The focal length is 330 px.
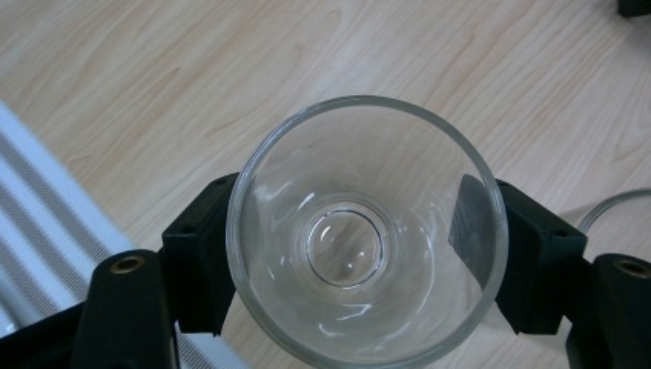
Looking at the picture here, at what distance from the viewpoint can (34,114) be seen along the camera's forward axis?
0.825 feet

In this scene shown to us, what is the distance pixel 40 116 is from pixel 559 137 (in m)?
0.378

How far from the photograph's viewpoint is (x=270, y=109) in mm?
243

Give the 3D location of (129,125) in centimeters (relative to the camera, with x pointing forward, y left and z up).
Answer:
(24.5, 14.5, 4.4)

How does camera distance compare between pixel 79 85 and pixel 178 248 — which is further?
pixel 79 85

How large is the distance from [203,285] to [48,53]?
0.301 meters

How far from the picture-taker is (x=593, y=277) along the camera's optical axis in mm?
67

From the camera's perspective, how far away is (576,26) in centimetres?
24.8

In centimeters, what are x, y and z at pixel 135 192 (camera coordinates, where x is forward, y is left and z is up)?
(23.2, 13.3, -0.6)

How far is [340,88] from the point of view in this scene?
24.4 cm

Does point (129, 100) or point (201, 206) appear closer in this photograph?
point (201, 206)

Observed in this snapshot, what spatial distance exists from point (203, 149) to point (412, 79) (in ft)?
0.523

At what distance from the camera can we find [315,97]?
0.798 ft

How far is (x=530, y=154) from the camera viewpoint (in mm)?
225

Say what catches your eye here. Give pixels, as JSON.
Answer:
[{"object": "clear drinking glass", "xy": [361, 229]}]

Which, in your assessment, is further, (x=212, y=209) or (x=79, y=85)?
(x=79, y=85)

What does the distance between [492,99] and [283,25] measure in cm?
16.7

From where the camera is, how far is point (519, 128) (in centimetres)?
23.0
